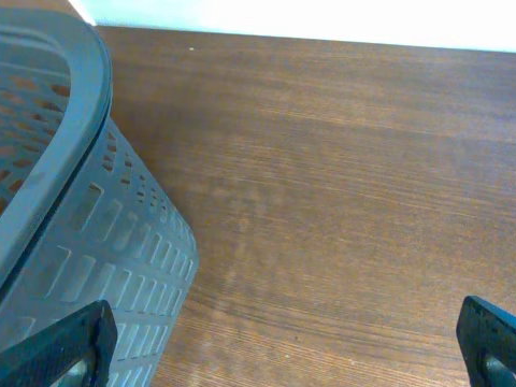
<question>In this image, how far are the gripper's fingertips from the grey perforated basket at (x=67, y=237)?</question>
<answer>13.7 centimetres</answer>
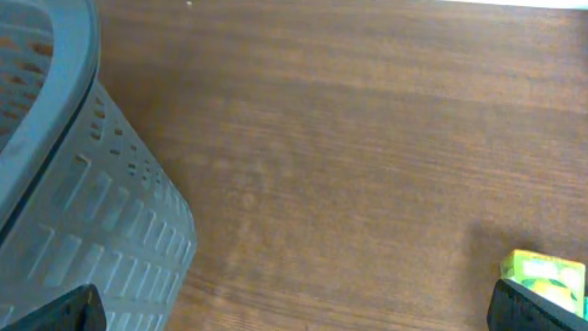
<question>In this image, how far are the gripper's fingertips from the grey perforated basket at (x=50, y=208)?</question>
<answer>13.6 centimetres</answer>
